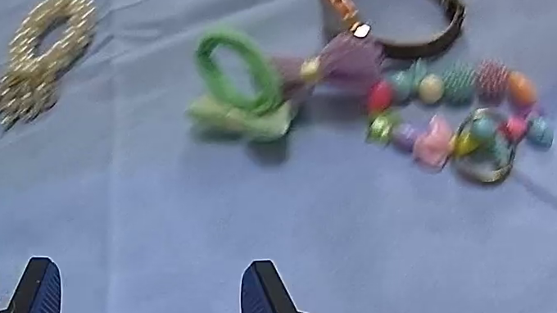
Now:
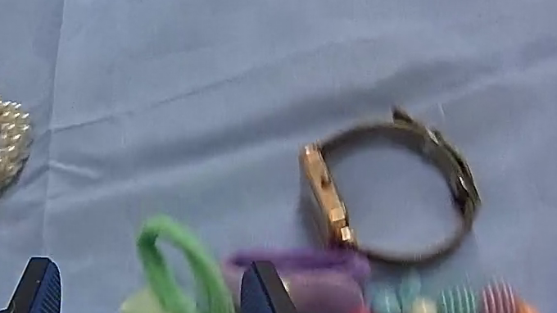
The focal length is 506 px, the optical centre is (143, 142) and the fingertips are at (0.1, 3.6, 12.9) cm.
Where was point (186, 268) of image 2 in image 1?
[240, 62]
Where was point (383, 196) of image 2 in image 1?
[389, 14]
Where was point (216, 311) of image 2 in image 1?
[267, 90]
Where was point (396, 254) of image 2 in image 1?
[406, 43]
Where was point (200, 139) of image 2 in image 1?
out of view
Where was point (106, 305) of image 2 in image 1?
[172, 121]
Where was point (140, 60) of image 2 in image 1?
out of view
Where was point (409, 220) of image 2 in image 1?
[412, 28]
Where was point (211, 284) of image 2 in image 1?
[261, 69]
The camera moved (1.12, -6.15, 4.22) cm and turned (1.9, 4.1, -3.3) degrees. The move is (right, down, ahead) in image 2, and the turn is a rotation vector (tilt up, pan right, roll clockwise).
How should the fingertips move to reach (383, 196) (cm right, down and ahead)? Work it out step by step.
In image 1: (389, 14)
Lens distortion: too large to triangulate
Depth ≈ 16.5 cm
Right of the camera ≈ 8.5 cm
Down from the camera ≈ 1.9 cm
Offset = (right, down, depth) - fingertips = (8.5, 1.9, 16.5) - (0.1, 3.6, 12.9) = (8.4, -1.7, 3.6) cm
Is that point where the fingertips would close? no
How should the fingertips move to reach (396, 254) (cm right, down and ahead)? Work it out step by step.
In image 1: (406, 43)
Lens distortion: too large to triangulate
Depth ≈ 14.4 cm
Right of the camera ≈ 8.1 cm
Down from the camera ≈ 3.6 cm
Offset = (right, down, depth) - fingertips = (8.1, 3.6, 14.4) - (0.1, 3.6, 12.9) = (8.0, 0.0, 1.5) cm
Is that point where the fingertips would close? no
